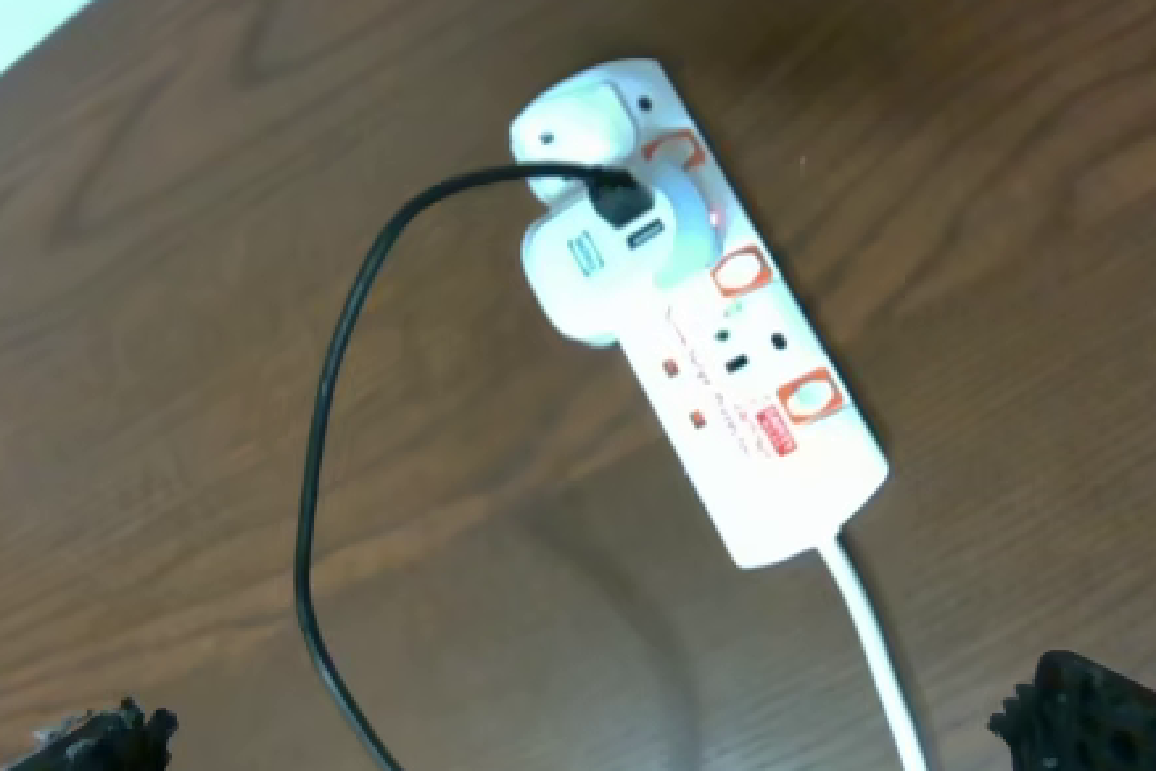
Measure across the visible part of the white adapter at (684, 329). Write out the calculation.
True size ≈ 20.5 cm
Opposite edges: (548, 90), (809, 548)
Apparent size = √((809 − 548)² + (548 − 90)²) = 527 px
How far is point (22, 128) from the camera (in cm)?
46.8
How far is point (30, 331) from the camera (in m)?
0.458
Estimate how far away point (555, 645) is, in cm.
35.9
